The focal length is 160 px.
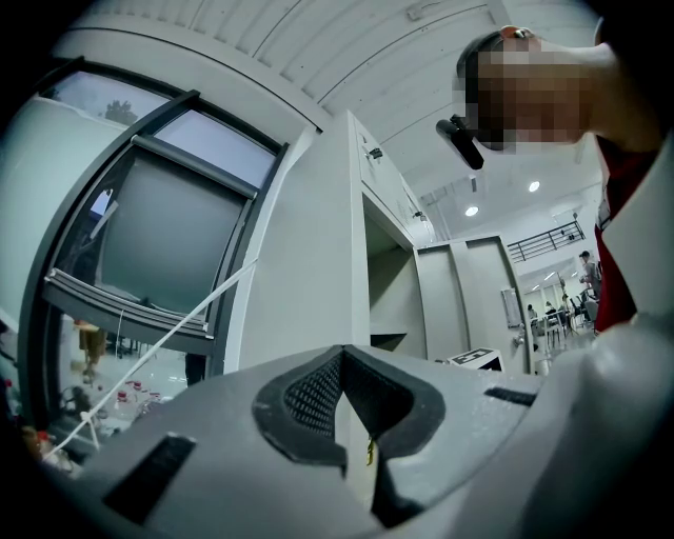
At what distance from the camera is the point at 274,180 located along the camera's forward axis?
3.064 feet

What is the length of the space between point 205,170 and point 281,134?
2.626ft

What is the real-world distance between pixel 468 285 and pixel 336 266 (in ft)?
1.12

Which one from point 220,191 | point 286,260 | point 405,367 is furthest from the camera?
point 220,191

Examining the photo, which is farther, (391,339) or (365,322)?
(391,339)

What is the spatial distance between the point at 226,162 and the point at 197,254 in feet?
2.41

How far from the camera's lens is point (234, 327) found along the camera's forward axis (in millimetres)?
553

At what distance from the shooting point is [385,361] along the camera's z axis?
0.264 feet

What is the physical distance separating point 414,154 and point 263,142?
160.0cm

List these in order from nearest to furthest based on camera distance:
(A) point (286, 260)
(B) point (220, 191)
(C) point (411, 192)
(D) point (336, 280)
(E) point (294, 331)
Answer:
(D) point (336, 280), (E) point (294, 331), (A) point (286, 260), (C) point (411, 192), (B) point (220, 191)

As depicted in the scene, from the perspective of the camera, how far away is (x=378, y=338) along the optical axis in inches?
16.67

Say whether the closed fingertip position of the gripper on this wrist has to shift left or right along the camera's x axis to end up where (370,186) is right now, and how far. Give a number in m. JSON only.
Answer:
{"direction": "right", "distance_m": 0.056}

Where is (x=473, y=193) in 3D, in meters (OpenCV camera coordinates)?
(4.232, -2.353, 3.830)

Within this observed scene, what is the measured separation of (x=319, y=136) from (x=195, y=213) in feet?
2.57

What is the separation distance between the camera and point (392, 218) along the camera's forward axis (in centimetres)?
34.6

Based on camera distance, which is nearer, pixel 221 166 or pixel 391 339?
pixel 391 339

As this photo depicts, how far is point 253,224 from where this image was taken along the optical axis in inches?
31.21

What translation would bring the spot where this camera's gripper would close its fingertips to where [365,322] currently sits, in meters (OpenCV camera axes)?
(0.022, 0.008, 0.060)

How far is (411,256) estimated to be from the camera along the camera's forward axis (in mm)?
437

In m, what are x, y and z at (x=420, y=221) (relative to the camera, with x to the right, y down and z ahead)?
(0.361, -0.204, 0.640)

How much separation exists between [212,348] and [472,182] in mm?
6134

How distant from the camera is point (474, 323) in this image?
0.940 feet

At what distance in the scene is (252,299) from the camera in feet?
1.38

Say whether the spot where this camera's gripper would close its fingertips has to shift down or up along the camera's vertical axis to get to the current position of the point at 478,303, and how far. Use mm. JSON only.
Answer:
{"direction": "down", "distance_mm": 31}

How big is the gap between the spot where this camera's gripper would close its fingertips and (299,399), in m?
0.06

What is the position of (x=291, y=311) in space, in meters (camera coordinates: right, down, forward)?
(-0.077, 0.070, 0.247)

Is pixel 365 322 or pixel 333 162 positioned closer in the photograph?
pixel 365 322
